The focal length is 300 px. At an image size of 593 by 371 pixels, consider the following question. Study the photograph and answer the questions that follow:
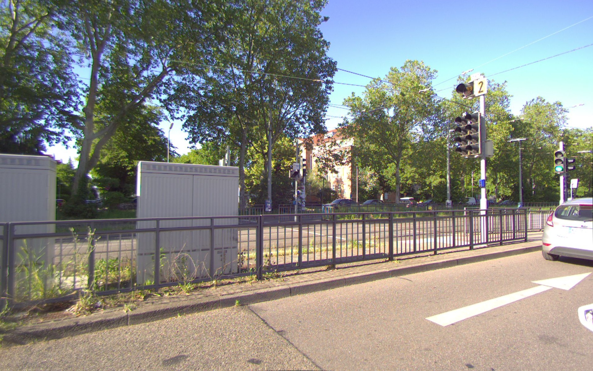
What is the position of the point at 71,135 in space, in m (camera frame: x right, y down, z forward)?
(-16.33, -3.63, 21.84)

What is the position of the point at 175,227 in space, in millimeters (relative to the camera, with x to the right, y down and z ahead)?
(-1640, 509, 4038)

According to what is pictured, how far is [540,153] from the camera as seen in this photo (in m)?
50.3

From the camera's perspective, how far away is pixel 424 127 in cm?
3589

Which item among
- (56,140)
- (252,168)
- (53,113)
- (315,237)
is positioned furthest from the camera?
(252,168)

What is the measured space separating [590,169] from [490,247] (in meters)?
83.4

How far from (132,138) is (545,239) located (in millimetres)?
40854

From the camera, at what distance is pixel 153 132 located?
41.5 meters

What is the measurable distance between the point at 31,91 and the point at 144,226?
21.0m

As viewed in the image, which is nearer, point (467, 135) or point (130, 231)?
point (130, 231)

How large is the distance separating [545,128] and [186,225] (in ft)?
209

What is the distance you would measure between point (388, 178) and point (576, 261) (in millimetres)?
55074

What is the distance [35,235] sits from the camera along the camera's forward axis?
10.8 ft

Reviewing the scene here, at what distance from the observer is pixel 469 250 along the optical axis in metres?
6.97

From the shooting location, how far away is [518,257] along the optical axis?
276 inches

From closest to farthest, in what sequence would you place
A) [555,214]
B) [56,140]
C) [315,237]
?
1. [555,214]
2. [315,237]
3. [56,140]

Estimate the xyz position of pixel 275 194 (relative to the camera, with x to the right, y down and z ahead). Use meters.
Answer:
(-1.98, 0.50, 25.60)

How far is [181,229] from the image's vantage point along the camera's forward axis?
14.1 feet

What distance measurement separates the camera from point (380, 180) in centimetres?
6459

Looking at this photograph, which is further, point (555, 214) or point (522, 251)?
point (522, 251)

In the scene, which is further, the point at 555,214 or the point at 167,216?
the point at 555,214

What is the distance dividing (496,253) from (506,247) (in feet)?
1.88

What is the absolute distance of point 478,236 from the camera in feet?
26.5
